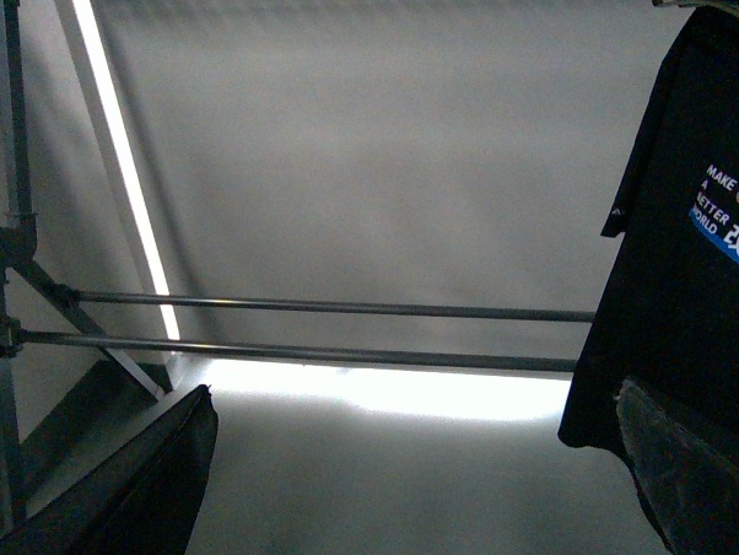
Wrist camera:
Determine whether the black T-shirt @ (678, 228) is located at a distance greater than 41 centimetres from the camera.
yes
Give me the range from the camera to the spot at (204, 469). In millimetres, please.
92 millimetres
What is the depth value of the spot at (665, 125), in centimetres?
67.8 centimetres
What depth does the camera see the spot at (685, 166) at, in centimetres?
67.4 centimetres
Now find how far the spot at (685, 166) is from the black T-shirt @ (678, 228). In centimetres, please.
8.9 centimetres
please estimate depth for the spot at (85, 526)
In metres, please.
0.062 metres
